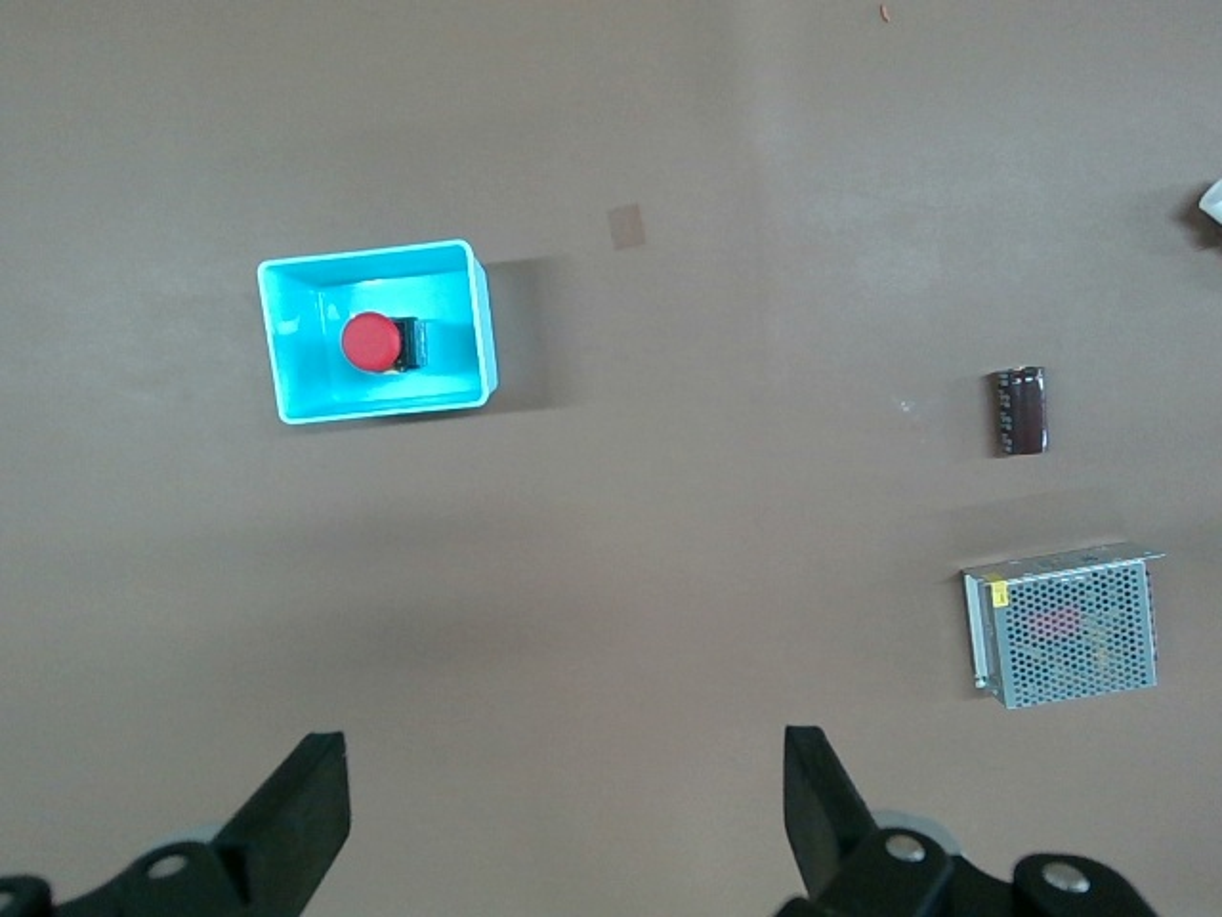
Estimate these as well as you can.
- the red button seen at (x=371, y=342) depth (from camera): 478 millimetres.
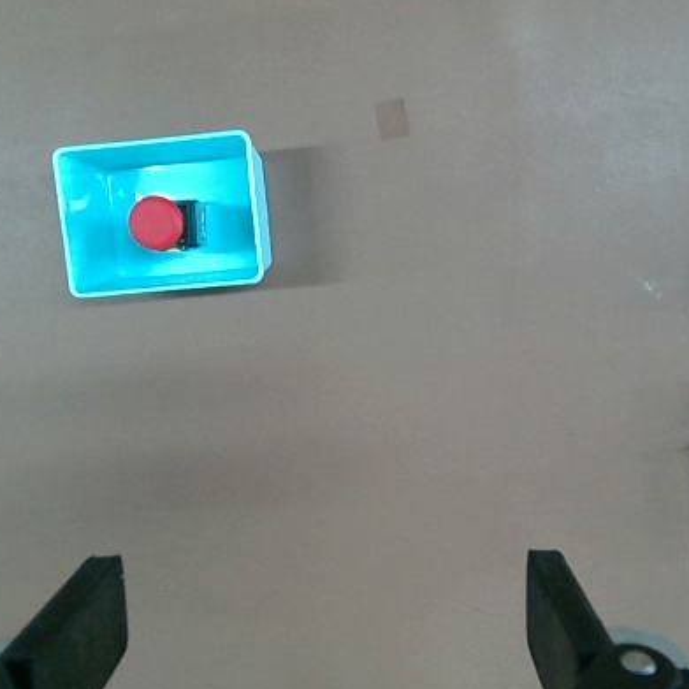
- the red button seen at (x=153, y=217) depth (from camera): 476 millimetres.
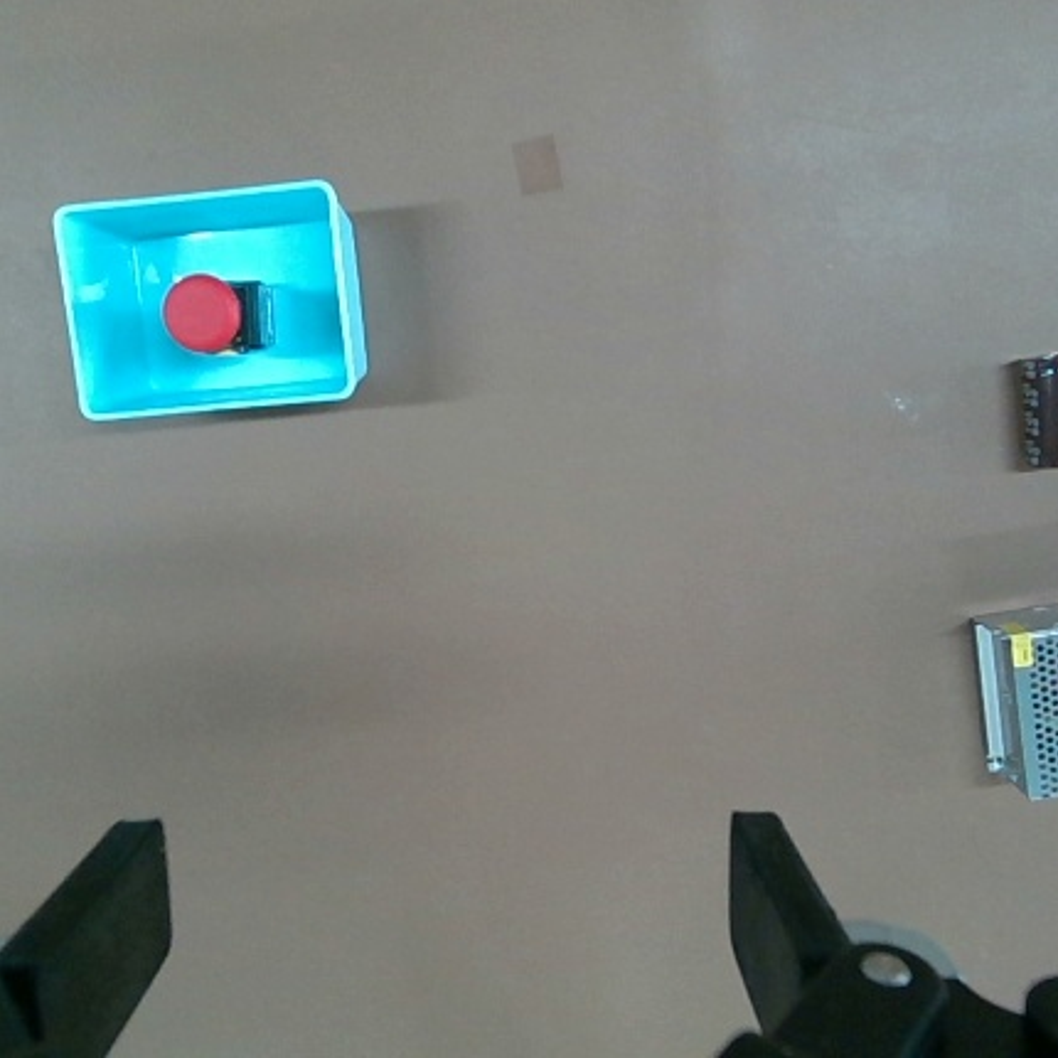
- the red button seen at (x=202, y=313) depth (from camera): 468 millimetres.
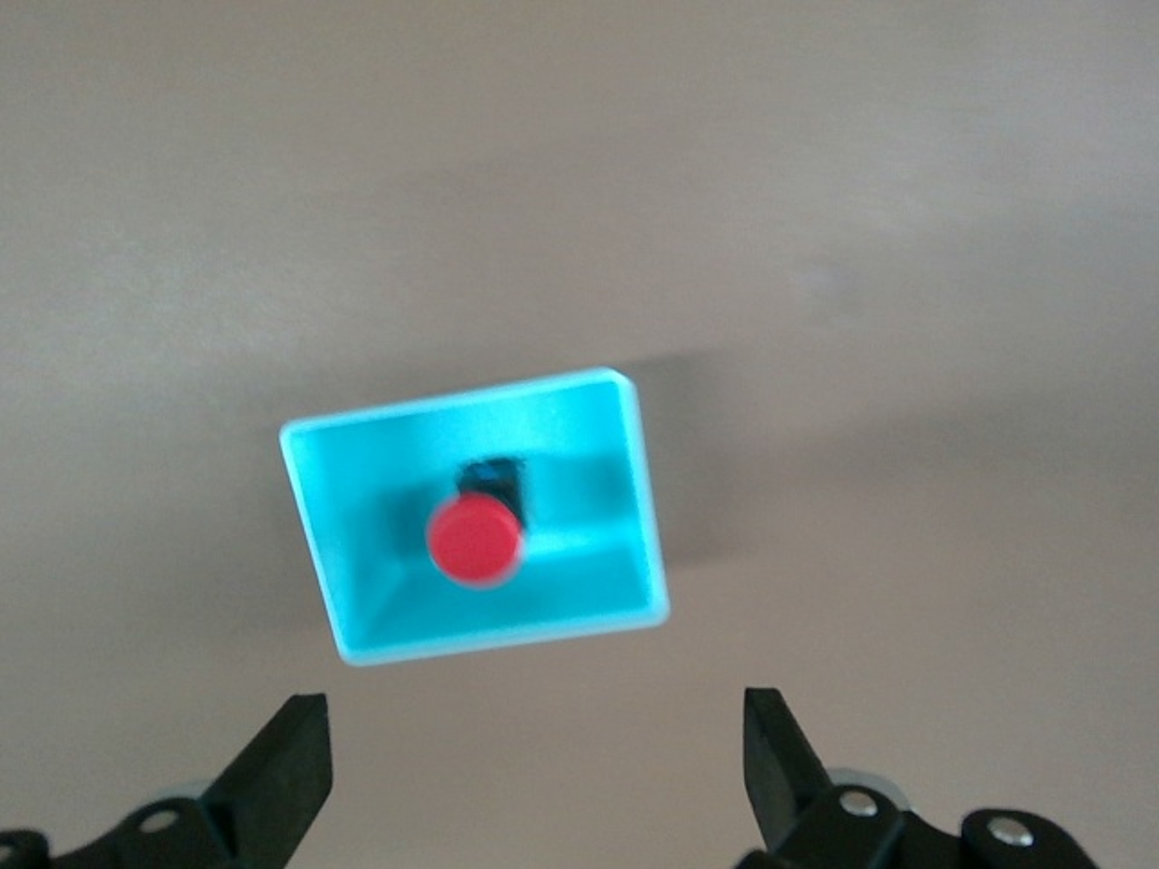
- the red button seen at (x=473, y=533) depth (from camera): 283 millimetres.
